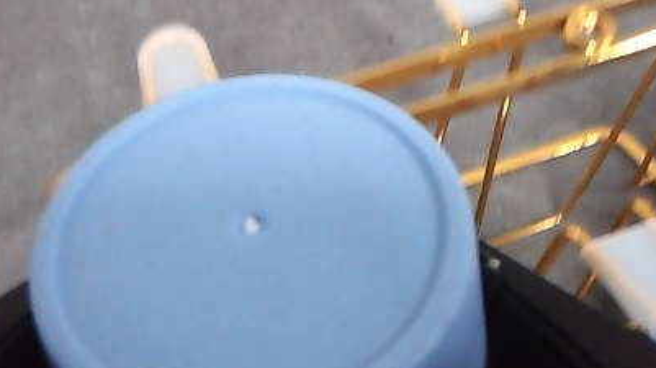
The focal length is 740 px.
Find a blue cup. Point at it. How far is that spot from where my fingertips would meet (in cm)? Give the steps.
Where the fingertips would meet: at (279, 268), depth ≈ 13.3 cm
Blue cup: at (259, 298), depth ≈ 8.5 cm
Ahead = object depth - fingertip depth = 8.5 - 13.3 = -4.8 cm
Right of the fingertips ≈ -0.2 cm
Down from the fingertips ≈ -0.6 cm
Total distance = √(ahead² + right² + down²) = √((-4.8)² + (-0.2)² + (-0.6)²) = 4.8 cm
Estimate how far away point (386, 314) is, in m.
0.082
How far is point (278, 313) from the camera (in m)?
0.083
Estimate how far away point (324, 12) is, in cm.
41.6
